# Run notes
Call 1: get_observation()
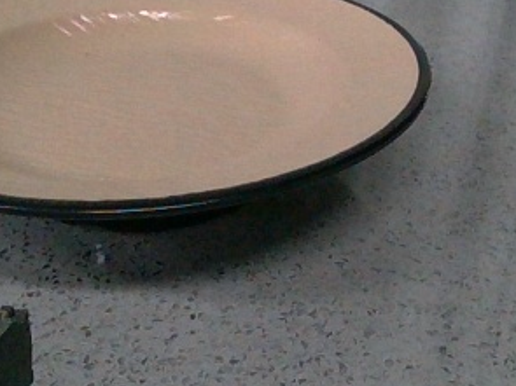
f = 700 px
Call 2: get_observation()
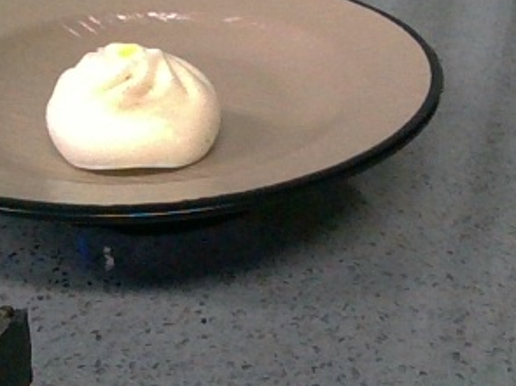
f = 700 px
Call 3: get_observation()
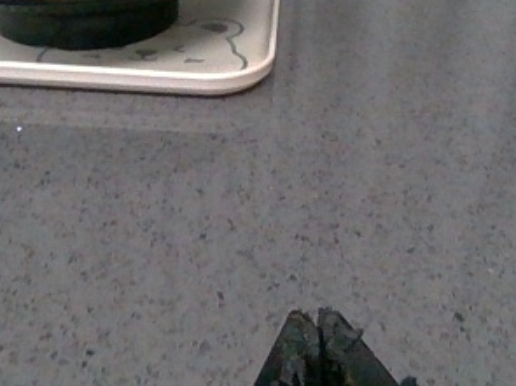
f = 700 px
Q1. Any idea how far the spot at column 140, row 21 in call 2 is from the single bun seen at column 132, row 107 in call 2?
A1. Roughly 13.2 centimetres.

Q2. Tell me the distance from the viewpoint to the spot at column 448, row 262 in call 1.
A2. 24.4 centimetres from the camera.

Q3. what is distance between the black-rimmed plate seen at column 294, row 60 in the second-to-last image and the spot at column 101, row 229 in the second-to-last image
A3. Best guess: 12.0 centimetres.

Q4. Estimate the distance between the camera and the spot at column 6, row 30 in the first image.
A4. 30.9 centimetres from the camera.

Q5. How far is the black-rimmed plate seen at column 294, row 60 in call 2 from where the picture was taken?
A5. Close to 31.4 centimetres.

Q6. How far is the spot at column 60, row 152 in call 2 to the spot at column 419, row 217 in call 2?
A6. Estimated: 13.7 centimetres.

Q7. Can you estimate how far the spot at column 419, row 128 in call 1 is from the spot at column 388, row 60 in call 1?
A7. Roughly 6.8 centimetres in a straight line.

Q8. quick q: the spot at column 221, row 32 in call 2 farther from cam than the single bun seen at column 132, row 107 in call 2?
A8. yes

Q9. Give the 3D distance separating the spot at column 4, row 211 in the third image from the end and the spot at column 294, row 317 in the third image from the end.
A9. Estimated: 9.2 centimetres.

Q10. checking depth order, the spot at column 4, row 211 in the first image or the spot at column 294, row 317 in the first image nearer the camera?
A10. Looks like the spot at column 4, row 211 in the first image.

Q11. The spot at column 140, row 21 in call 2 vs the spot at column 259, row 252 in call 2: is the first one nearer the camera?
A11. no

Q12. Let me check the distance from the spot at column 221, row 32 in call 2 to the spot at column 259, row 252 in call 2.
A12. 13.7 centimetres

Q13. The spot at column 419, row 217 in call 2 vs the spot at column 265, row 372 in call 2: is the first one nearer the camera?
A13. no

